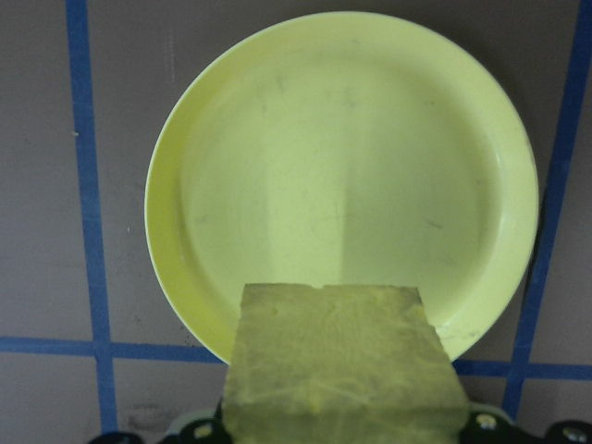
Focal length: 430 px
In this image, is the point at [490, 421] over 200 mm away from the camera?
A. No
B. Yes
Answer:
A
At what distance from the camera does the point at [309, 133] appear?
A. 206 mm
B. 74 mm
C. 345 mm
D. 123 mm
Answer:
A
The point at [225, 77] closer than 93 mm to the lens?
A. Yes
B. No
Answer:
B
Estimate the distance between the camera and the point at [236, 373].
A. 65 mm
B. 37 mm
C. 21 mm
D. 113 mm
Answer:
D
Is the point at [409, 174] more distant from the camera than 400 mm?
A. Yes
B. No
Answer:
B
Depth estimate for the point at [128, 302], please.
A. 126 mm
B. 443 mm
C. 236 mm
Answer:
C
